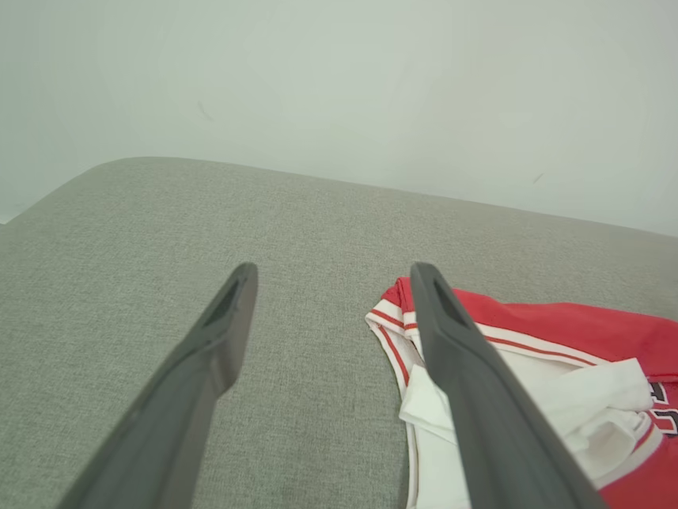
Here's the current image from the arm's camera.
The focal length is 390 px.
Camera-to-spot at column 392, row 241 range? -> 36 centimetres
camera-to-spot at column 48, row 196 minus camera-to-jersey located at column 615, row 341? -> 12 centimetres
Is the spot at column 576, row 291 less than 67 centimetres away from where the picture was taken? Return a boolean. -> true
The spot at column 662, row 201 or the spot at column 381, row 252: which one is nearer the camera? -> the spot at column 381, row 252
